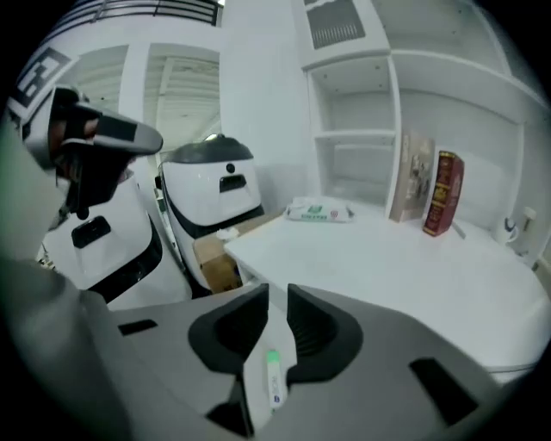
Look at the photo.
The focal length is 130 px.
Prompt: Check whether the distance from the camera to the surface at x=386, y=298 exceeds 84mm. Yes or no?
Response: yes

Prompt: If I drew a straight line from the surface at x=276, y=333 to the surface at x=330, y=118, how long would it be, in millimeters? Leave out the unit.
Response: 809

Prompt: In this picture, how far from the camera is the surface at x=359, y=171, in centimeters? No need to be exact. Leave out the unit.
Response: 55

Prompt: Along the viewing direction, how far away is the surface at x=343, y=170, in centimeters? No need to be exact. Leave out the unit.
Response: 60

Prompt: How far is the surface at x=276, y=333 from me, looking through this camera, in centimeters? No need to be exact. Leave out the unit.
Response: 27

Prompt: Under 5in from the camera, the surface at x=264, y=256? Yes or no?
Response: no

